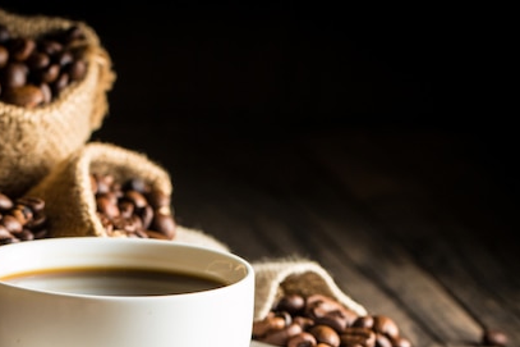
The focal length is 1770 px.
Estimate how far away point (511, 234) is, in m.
0.851
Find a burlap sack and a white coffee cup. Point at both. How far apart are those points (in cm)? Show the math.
Burlap sack: pixel (82, 191), depth: about 62.0 cm
White coffee cup: pixel (91, 334), depth: about 48.7 cm
Gap across the image: about 4.6 cm
Depth gap = 62.0 - 48.7 = 13.3 cm
Total distance = sqrt(gap across the image^2 + depth gap^2) = sqrt(4.6^2 + 13.3^2) = 14.1 cm
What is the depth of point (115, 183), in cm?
66.9
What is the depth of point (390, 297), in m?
0.741
